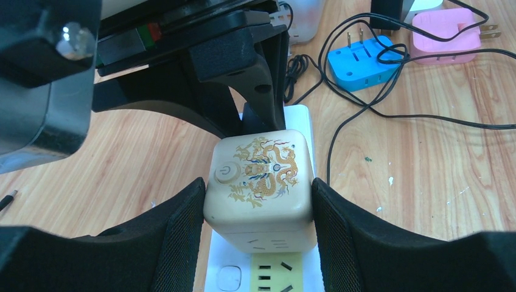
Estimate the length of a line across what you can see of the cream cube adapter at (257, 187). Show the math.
True size ≈ 7.1 cm
Endpoints: (255, 134), (261, 252)
Size in the image = √((261 - 255)² + (252 - 134)²) = 118 px
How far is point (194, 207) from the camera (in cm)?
10.3
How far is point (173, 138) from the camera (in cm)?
30.3
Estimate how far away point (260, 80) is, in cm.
11.4
